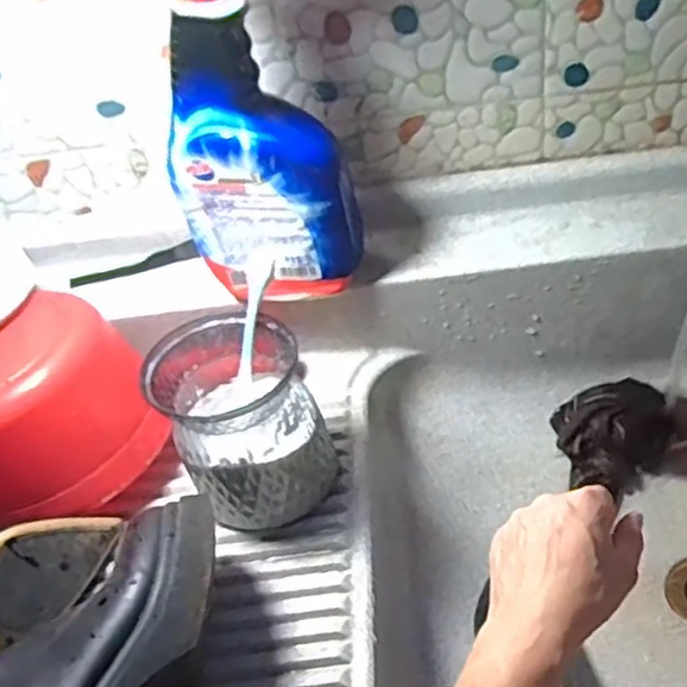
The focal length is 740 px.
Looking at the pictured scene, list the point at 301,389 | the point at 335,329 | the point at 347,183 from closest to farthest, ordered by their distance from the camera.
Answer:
the point at 301,389 < the point at 347,183 < the point at 335,329

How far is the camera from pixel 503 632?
1.179 feet

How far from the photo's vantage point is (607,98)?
609 mm

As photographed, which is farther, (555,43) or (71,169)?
(71,169)

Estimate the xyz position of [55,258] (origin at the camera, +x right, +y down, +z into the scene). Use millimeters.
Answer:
(-224, -59, 686)

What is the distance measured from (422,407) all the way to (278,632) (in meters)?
0.28

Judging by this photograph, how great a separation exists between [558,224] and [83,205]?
0.39 meters

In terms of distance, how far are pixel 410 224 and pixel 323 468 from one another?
232 millimetres

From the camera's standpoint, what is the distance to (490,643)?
0.36 metres

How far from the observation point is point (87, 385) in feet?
1.87

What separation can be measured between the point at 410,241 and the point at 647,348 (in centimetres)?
24.0

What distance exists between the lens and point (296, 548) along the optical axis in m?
0.53

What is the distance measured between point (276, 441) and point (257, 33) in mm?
282

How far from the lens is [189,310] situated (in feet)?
2.14

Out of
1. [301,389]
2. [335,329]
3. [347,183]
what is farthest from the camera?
[335,329]

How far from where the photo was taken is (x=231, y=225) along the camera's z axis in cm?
59.8

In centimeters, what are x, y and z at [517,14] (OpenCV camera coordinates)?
(12.9, -22.6, 57.1)

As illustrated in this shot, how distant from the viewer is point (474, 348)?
0.68 meters

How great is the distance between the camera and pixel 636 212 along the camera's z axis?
627mm

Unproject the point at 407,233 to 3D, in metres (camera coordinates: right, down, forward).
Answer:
(0.058, -0.087, 0.659)

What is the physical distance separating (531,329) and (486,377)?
0.07 meters

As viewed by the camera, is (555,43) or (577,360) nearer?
(555,43)

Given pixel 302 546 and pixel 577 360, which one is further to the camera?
pixel 577 360
